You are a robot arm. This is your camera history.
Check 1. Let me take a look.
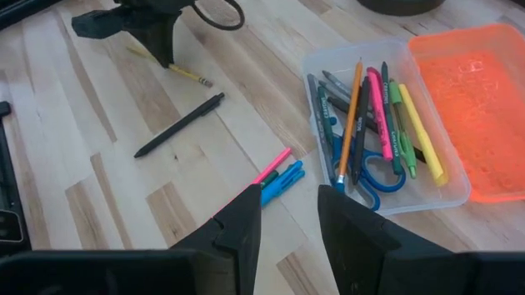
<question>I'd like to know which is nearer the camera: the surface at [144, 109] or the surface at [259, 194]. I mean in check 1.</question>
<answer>The surface at [259, 194]</answer>
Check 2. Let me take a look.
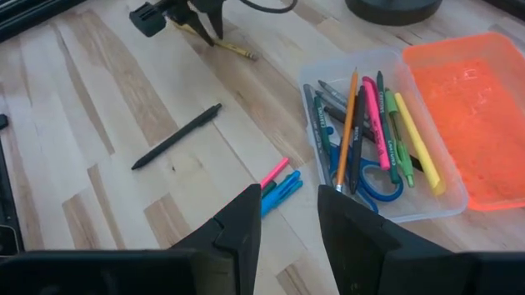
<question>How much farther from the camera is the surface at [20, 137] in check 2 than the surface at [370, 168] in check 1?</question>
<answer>0.102 meters</answer>
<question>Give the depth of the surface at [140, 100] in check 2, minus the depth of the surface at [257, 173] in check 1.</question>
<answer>0.081 meters</answer>
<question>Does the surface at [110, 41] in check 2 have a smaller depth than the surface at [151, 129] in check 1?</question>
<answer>No</answer>
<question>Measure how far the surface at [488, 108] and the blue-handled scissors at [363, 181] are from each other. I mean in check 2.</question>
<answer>0.192 meters</answer>
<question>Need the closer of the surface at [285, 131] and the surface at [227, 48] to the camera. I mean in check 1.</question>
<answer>The surface at [285, 131]</answer>
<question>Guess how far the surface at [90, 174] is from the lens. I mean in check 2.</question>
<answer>0.362 meters</answer>
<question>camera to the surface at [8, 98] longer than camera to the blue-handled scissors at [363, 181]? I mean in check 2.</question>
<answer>Yes</answer>
